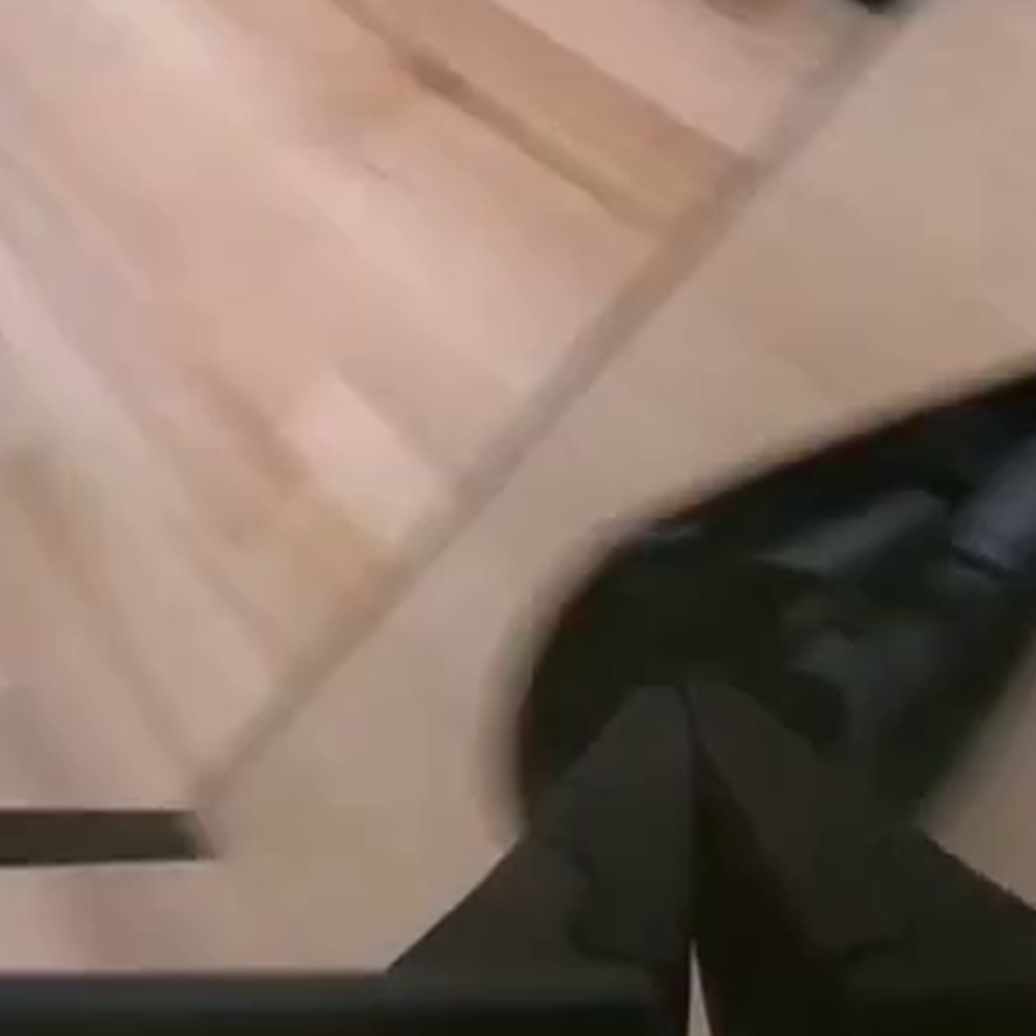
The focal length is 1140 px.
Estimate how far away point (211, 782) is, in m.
0.258
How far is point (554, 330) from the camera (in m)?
0.249
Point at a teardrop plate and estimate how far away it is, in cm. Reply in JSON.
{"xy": [869, 586], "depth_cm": 13.2}
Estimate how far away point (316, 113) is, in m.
0.294
